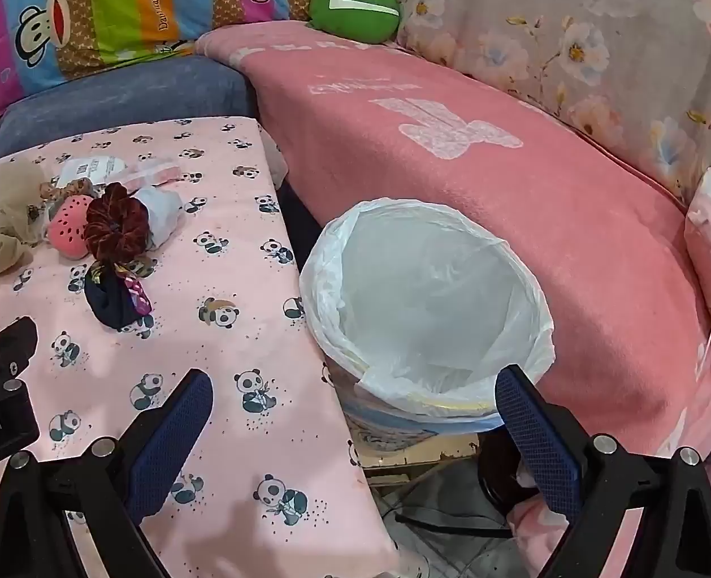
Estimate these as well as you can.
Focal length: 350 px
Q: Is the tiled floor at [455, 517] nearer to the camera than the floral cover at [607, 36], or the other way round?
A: floral cover
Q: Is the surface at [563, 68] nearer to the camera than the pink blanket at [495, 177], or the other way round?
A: pink blanket at [495, 177]
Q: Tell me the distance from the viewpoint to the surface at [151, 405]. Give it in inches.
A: 8.5
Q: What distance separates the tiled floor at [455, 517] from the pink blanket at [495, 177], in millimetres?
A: 891
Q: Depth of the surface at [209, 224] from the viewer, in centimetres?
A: 35.1
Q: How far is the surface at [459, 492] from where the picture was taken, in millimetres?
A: 870
